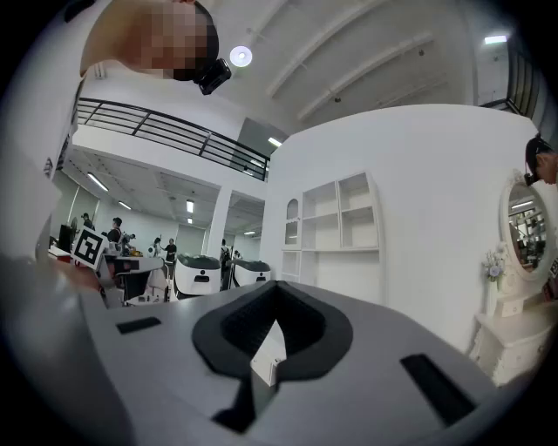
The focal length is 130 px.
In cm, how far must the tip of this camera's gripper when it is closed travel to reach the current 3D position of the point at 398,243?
121.2

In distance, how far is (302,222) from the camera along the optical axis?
1.346 meters

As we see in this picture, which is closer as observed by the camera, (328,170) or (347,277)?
(347,277)

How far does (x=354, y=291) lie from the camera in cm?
101.1

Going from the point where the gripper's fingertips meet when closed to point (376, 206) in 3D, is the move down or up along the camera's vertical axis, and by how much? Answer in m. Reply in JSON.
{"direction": "up", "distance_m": 0.146}

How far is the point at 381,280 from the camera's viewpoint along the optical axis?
2.298 feet

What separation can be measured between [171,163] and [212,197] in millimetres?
1676

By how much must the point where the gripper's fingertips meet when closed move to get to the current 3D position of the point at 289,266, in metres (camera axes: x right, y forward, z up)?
(0.153, 1.383, -0.516)

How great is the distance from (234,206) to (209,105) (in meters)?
3.068

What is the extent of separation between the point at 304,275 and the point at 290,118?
214.84 inches

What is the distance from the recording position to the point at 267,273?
1843 millimetres

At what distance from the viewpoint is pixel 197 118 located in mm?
2559

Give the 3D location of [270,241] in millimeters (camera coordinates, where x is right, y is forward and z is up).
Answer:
(-120, 2337, -416)

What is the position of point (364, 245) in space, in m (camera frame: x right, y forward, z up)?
(0.773, 1.044, -0.239)

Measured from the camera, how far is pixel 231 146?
9.811 feet

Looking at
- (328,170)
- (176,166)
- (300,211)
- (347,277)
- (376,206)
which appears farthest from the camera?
(176,166)

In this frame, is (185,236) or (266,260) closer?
(266,260)

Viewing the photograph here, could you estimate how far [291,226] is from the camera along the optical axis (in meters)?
1.449

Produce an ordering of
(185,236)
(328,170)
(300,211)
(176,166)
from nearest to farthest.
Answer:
(300,211)
(328,170)
(176,166)
(185,236)

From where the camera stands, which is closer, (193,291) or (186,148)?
(193,291)

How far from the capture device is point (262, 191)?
115.06 inches

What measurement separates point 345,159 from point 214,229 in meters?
2.266

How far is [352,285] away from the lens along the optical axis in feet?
3.416

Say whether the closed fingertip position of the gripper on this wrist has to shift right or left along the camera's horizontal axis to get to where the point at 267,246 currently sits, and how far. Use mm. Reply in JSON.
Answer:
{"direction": "left", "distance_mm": 181}

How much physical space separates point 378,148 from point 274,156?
2.507m

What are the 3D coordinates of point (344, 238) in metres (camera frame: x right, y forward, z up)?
(0.562, 1.023, -0.165)

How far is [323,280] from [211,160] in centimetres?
276.2
